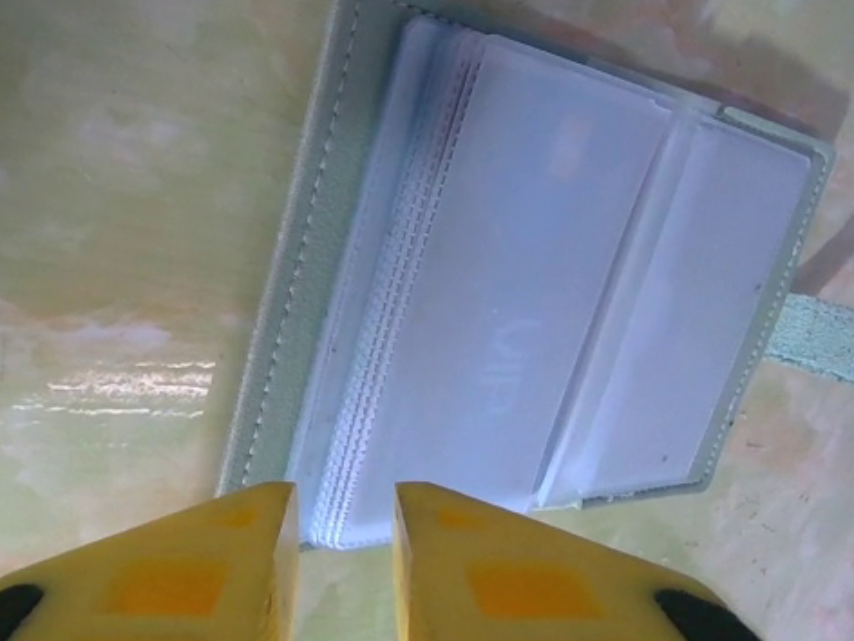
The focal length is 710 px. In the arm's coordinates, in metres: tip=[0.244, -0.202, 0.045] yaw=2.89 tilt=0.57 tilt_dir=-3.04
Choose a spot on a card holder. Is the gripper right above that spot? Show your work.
Card holder: pixel (540, 243)
Going straight down, the gripper lands at: (245, 370)
Error right in the image ≈ 0.057 m
Error up in the image ≈ 0.017 m
Image right, in the arm's axes = (cos(yaw), sin(yaw)) = (cos(2.89), sin(2.89)) = (-0.969, 0.249)
Image up, in the arm's axes = (-sin(yaw), cos(yaw)) = (-0.249, -0.969)
Move = error right · image right + error up · image up = 0.057 · (-0.969, 0.249) + 0.017 · (-0.249, -0.969) = (-0.059, -0.002) m
Target = tip + move = (0.244, -0.202) + (-0.059, -0.002) = (0.185, -0.204) m
Length of the move = √((-0.059)² + (-0.002)²) = 0.059 m
Lined up (within 0.02 m)? 0.059 ≥ 0.02, so no
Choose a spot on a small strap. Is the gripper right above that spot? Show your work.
Small strap: pixel (840, 343)
Going straight down, the gripper lands at: (245, 370)
Error right in the image ≈ 0.175 m
Error up in the image ≈ -0.031 m (measured parallel to the ground, though from here the point appears above the landing spot)
Image right, in the arm's axes = (cos(yaw), sin(yaw)) = (cos(2.89), sin(2.89)) = (-0.969, 0.249)
Image up, in the arm's axes = (-sin(yaw), cos(yaw)) = (-0.249, -0.969)
Move = error right · image right + error up · image up = 0.175 · (-0.969, 0.249) + (-0.031) · (-0.249, -0.969) = (-0.162, 0.074) m
Target = tip + move = (0.244, -0.202) + (-0.162, 0.074) = (0.082, -0.128) m
Length of the move = √((-0.162)² + 0.074²) = 0.178 m
Lined up (within 0.02 m)? 0.178 ≥ 0.02, so no
